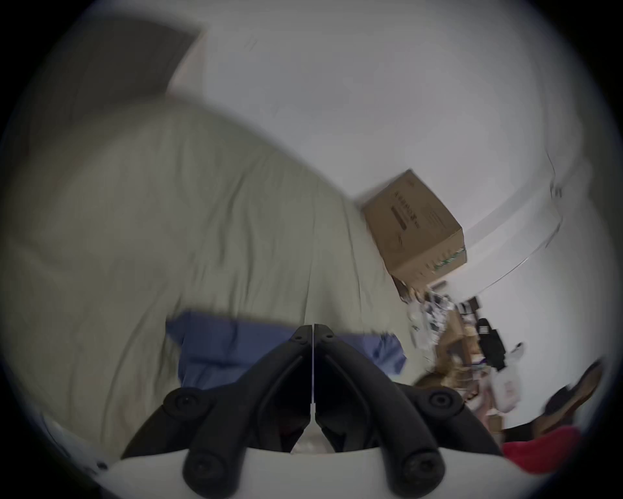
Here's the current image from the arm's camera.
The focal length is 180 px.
Prompt: Pixel (339, 376) or pixel (241, 251), which one's closer?
Response: pixel (339, 376)

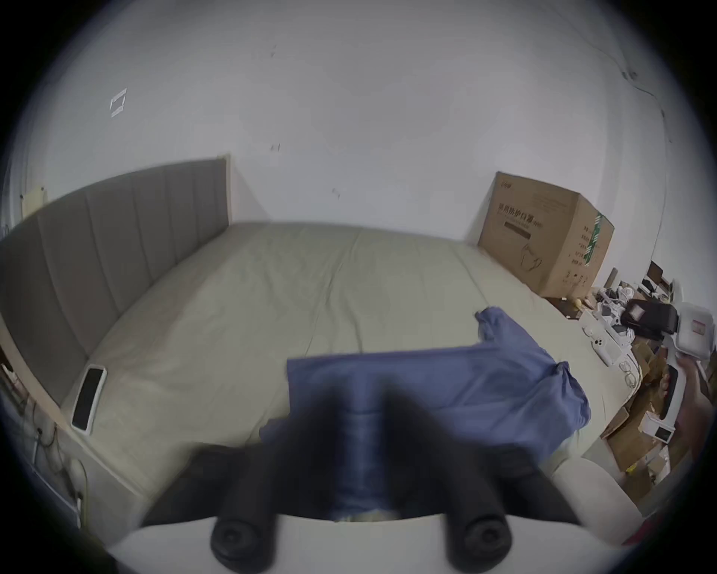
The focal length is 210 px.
Prompt: Pixel (488, 431) or pixel (302, 246), which one's closer?
Response: pixel (488, 431)

